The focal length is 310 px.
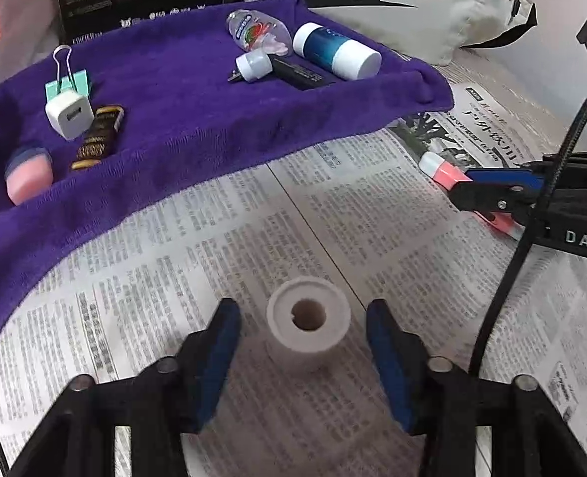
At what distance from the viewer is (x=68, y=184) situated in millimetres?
109

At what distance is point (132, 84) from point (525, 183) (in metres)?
0.301

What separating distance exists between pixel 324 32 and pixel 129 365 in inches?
10.74

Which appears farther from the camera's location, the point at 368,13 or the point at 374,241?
the point at 368,13

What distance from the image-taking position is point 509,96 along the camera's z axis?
1.050 ft

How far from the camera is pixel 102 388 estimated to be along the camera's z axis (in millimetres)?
70

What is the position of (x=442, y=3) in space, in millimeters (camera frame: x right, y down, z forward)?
(167, -266, 240)

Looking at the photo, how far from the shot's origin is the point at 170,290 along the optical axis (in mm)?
129

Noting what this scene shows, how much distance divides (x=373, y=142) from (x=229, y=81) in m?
0.120

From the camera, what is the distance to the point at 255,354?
0.119 metres

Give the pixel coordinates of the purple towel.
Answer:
(188, 116)

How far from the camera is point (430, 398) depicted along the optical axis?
67 millimetres

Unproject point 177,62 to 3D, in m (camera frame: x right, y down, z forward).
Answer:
(-0.106, -0.158, 0.230)

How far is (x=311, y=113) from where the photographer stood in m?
0.167

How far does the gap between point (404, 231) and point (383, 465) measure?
0.119m

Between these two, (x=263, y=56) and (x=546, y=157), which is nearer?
(x=546, y=157)

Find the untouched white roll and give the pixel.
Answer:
[308,328]

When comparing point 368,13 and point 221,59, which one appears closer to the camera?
point 221,59

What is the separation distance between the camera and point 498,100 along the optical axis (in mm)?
298
